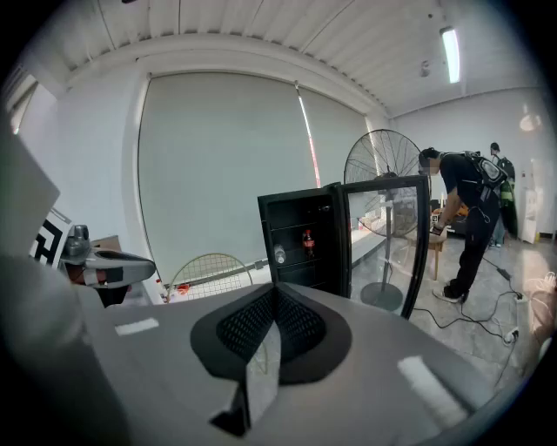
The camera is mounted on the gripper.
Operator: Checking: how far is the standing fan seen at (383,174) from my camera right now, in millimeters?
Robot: 804 millimeters
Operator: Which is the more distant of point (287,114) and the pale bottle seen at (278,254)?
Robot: point (287,114)
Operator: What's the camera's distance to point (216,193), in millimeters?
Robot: 1042 millimeters
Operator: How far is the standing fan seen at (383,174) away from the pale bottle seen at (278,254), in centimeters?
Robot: 96.5 centimeters
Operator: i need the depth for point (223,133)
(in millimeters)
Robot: 1022 millimeters
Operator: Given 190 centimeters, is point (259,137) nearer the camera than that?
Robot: yes
